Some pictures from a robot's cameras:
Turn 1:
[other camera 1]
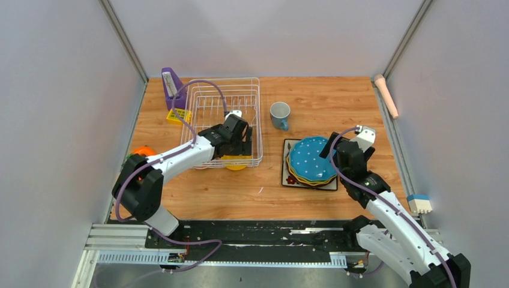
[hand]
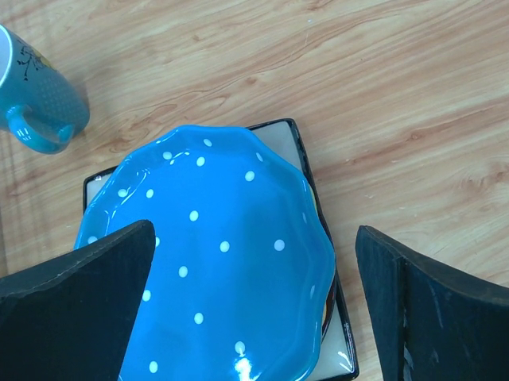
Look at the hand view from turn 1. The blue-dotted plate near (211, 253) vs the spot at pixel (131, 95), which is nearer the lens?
the blue-dotted plate near (211, 253)
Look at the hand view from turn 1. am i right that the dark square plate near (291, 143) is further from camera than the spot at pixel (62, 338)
yes
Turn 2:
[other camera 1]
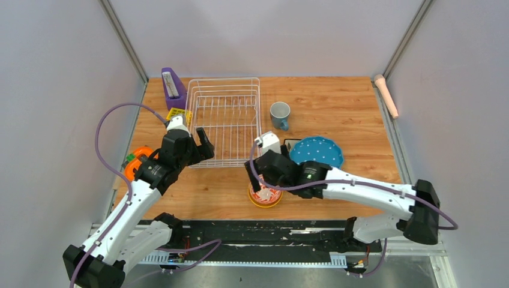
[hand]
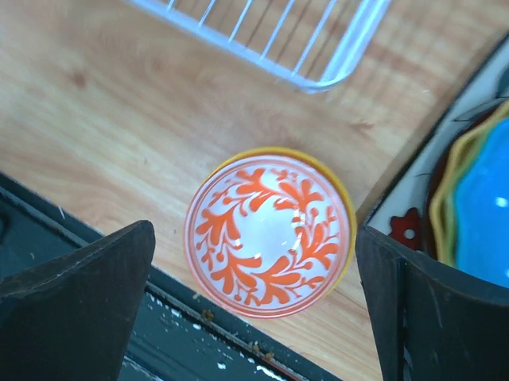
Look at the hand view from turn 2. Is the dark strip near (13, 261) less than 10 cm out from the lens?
no
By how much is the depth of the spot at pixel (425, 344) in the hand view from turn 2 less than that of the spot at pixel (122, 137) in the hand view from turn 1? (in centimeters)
27.2 cm
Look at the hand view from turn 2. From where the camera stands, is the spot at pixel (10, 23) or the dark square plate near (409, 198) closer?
the dark square plate near (409, 198)
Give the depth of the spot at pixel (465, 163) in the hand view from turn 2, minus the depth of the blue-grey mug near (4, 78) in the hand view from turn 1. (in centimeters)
-3.8 cm
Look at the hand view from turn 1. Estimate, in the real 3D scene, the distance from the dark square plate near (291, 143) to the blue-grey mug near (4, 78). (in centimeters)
22.9 cm
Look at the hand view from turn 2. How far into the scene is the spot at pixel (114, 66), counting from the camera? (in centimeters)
31.9 cm
